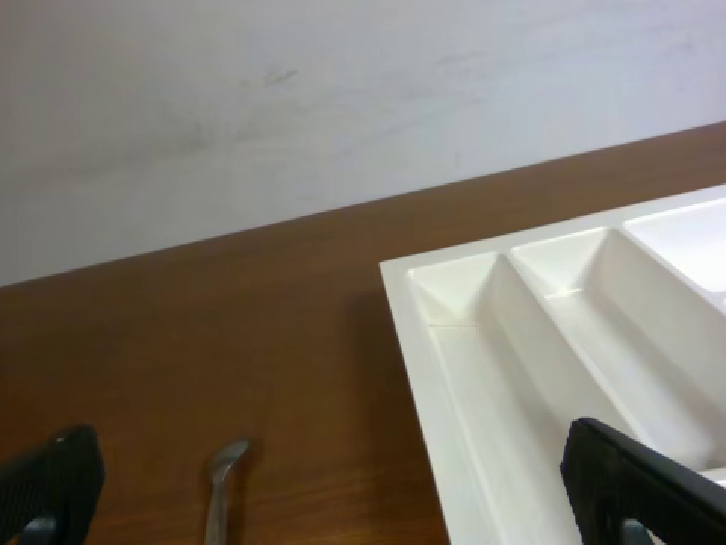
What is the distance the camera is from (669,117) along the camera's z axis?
1.951ft

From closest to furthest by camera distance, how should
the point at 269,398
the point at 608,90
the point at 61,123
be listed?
the point at 269,398 → the point at 61,123 → the point at 608,90

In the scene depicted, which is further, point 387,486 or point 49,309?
point 49,309

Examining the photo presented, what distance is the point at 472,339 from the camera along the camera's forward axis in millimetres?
369

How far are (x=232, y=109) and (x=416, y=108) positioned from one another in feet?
0.694

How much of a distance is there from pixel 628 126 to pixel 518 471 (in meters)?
0.488

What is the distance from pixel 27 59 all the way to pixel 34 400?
14.29 inches

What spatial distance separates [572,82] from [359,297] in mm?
364

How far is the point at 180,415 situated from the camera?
1.171ft

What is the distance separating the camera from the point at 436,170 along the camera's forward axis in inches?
23.86

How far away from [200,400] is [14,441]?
15.4cm

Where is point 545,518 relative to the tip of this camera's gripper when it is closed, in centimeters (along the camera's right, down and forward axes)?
(9.7, 8.9, 15.3)

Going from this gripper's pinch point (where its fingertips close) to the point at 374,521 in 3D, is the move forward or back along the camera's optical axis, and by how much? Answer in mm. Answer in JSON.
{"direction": "forward", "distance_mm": 165}

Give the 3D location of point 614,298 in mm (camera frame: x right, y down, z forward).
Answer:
(184, 19, 368)

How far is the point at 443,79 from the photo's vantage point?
1.834 ft

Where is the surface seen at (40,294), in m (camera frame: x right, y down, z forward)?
(-0.405, 0.027, 0.590)

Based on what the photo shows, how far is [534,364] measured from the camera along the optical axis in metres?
0.324

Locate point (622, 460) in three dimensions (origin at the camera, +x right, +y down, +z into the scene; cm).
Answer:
(4.1, 3.0, 7.9)

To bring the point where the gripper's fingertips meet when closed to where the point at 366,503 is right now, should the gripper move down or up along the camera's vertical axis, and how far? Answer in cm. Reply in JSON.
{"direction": "down", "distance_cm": 9.3}

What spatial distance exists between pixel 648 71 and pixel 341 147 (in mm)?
358

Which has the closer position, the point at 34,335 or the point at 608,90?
the point at 34,335

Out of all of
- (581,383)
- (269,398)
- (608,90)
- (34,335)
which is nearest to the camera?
(581,383)

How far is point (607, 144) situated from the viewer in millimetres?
606

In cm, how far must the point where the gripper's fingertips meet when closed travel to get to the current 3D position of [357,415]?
23.8

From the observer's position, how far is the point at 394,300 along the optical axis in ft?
1.135

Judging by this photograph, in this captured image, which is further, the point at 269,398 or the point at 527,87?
the point at 527,87

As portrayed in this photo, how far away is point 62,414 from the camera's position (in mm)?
383
